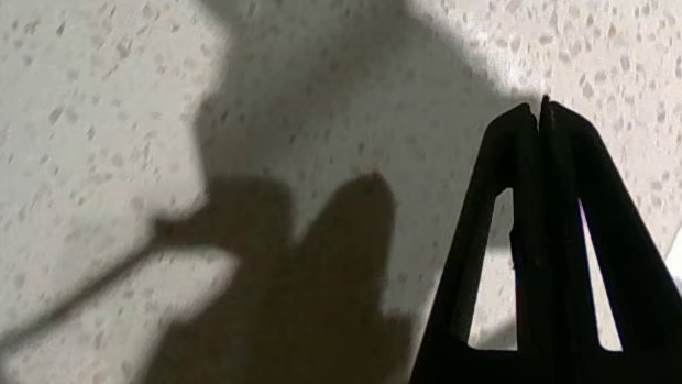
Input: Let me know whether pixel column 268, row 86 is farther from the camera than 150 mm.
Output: yes
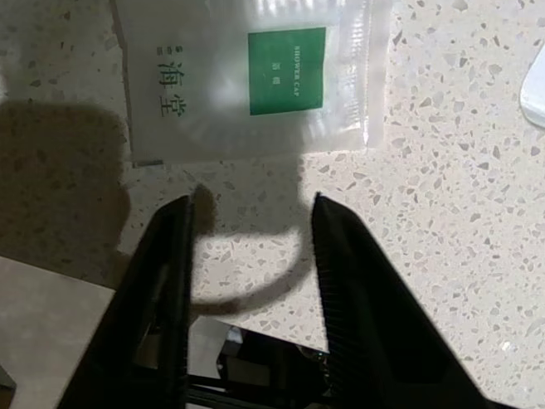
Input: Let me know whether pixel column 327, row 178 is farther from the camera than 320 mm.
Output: no
